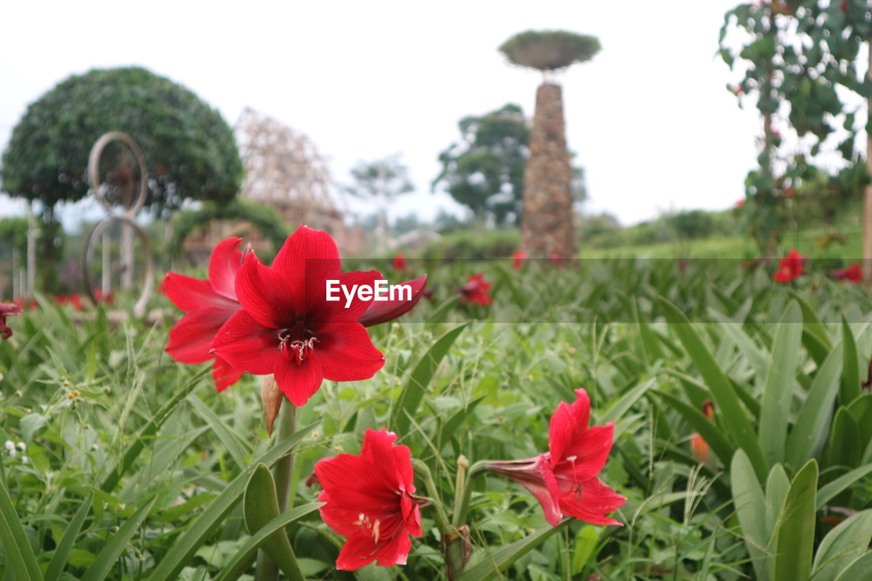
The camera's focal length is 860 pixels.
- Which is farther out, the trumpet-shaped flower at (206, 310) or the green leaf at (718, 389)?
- The green leaf
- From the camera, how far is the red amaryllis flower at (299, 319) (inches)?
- 28.5 in
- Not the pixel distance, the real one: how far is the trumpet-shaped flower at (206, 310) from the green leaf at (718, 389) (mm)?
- 547 mm
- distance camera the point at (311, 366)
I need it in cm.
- 71.3 cm
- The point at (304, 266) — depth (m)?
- 0.715 m
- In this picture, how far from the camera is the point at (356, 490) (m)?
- 0.720 m
